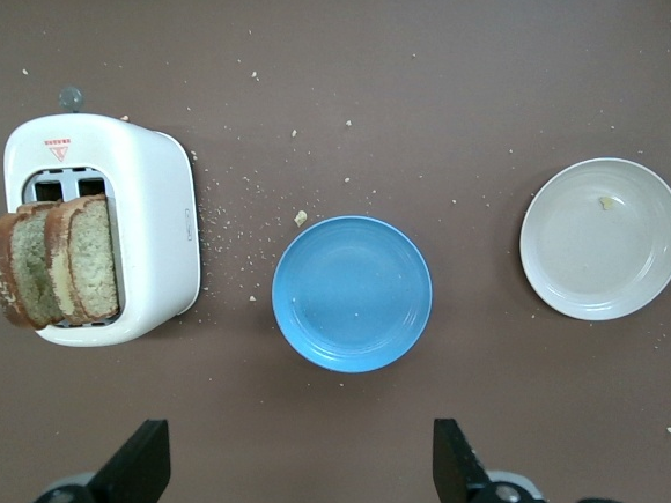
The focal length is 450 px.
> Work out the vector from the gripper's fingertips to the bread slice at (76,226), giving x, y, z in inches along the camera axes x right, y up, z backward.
(-7.7, 3.5, -7.8)
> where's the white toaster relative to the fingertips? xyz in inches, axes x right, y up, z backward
(-9.1, 6.1, -9.5)
